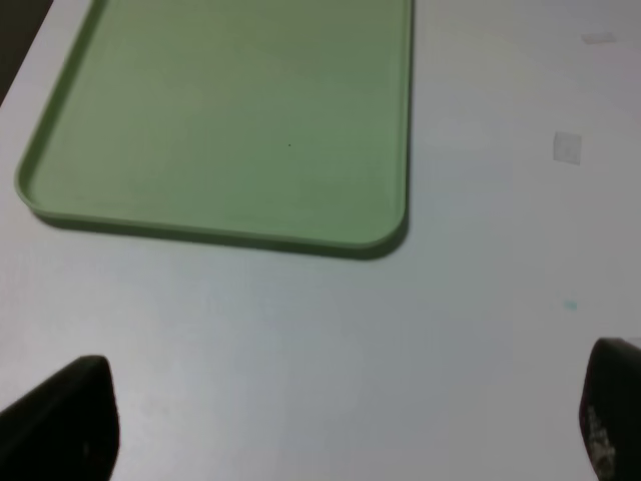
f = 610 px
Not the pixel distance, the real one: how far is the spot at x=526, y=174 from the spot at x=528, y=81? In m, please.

0.095 m.

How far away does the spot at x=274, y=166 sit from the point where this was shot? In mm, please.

433 mm.

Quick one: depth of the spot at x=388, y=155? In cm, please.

44.2 cm.

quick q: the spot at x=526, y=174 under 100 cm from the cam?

Yes.

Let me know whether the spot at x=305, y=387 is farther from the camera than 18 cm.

Yes.

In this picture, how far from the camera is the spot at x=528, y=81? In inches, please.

19.4 in.

